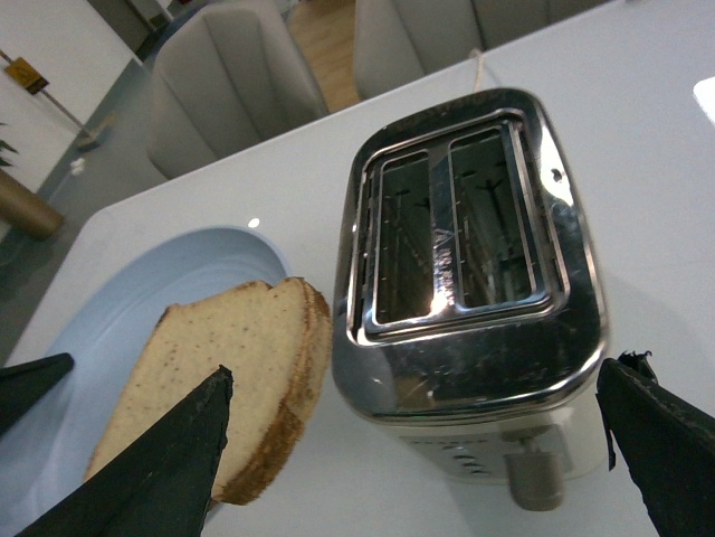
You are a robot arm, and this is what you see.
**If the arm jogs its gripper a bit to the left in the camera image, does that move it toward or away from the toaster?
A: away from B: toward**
A

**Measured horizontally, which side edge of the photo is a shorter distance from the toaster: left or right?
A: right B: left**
A

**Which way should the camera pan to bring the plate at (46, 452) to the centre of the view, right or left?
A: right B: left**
B

